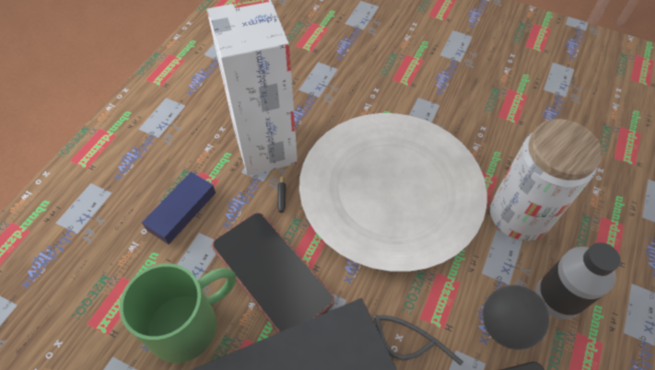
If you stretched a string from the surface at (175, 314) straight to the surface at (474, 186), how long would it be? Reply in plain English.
Roughly 39.2 cm.
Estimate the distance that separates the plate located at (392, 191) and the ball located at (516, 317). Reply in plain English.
About 21.9 cm.
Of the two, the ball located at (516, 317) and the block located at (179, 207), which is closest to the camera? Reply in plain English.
The ball is nearer the lens.
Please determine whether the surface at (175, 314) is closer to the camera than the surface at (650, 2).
Yes.
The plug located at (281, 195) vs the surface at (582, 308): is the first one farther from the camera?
Yes.
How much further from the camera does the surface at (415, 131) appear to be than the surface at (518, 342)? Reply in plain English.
18.9 cm, approximately.
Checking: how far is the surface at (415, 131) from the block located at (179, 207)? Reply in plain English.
Close to 32.7 cm.
